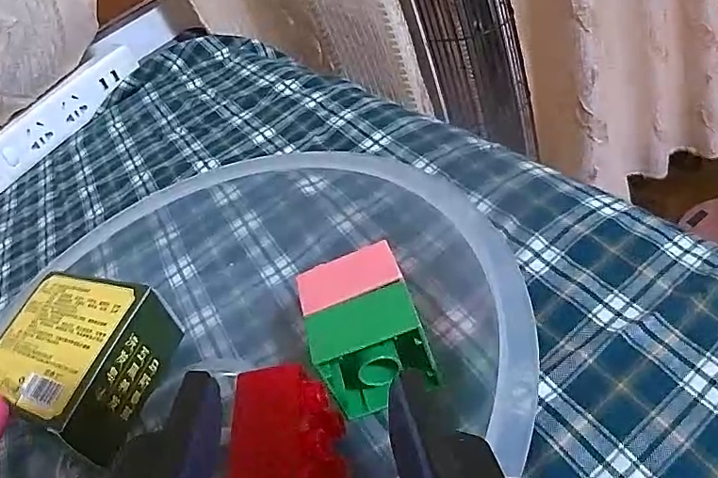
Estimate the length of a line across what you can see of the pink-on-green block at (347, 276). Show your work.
Real span: about 3.0 cm
Edge pixels: (299, 295), (395, 259)
Apparent span = sqrt((395 - 299)^2 + (295 - 259)^2) = 103 px
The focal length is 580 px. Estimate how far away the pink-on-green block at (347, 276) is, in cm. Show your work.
Distance from the camera = focal length * real span / apparent span = 580 * 3.0 / 103 = 16.9 cm
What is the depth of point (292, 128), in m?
0.332
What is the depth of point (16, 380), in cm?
19.2
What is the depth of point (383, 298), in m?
0.161
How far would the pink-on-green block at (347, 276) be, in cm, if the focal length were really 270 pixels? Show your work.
Distance from the camera = focal length * real span / apparent span = 270 * 3.0 / 103 = 7.9 cm
